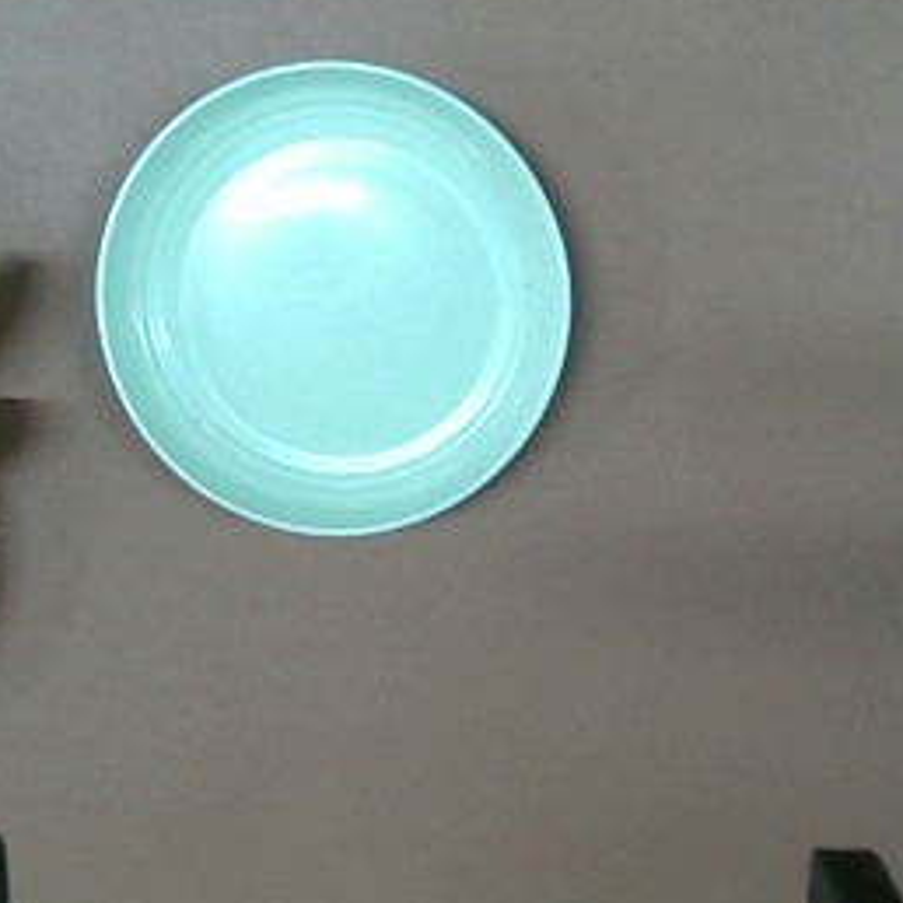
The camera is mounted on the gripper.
> Let's figure out how wide the pale mint plate located at (334, 274) is. A rough figure will do.
approximately 8 in
